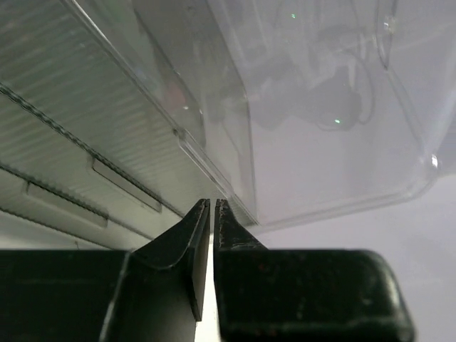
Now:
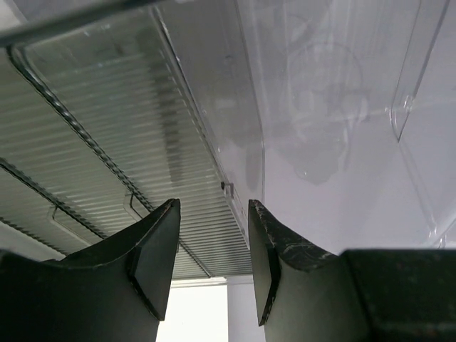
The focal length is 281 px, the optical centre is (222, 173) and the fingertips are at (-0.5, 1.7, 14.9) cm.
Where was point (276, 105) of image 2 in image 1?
[253, 52]
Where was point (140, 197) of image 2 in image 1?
[101, 159]
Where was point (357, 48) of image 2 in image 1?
out of view
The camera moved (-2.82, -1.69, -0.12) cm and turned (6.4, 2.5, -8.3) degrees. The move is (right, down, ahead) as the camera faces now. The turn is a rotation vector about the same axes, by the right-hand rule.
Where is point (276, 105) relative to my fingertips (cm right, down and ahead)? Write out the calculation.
In image 1: (253, 52)
Lens distortion: small
With the camera's turn undone = (253, 52) rotated by (-6.4, -2.5, 8.3) degrees = (254, 93)
Parallax in x = 254 - 276 = -22 px
Pixels from centre = 254 - 222 = 32 px
Depth = (focal length * move right - pixels from centre * move ahead) / parallax = (281 * (-2.82) - 32 * (-0.12)) / (-22) = (-792.42 - (-3.84)) / (-22) = -788.58 / (-22) = 35.8 cm
Right of the camera = (x - centre x) * depth / focal length = (276 - 222) * 35.8 / 281 = 6.9 cm
Down from the camera = (y - centre y) * depth / focal length = (105 - 173) * 35.8 / 281 = -8.7 cm
From the fingertips = (right, down, depth) - fingertips = (6.9, -8.7, 35.8) - (-0.5, 1.7, 14.9) = (7.4, -10.4, 20.9) cm
Between the fingers? no
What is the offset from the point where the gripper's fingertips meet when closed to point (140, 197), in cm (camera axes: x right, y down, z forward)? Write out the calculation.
In image 1: (101, 159)
Lens distortion: small
With the camera's turn undone = (101, 159) rotated by (-6.4, -2.5, 8.3) degrees = (88, 172)
Parallax in x = 88 - 140 = -52 px
Pixels from centre = 88 - 222 = -134 px
Depth = (focal length * move right - pixels from centre * move ahead) / parallax = (281 * (-2.82) - (-134) * (-0.12)) / (-52) = (-792.42 - 16.08) / (-52) = -808.5 / (-52) = 15.5 cm
Right of the camera = (x - centre x) * depth / focal length = (140 - 222) * 15.5 / 281 = -4.5 cm
Down from the camera = (y - centre y) * depth / focal length = (197 - 173) * 15.5 / 281 = 1.3 cm
From the fingertips = (right, down, depth) - fingertips = (-4.5, 1.3, 15.5) - (-0.5, 1.7, 14.9) = (-4.0, -0.4, 0.6) cm
Between the fingers? maybe
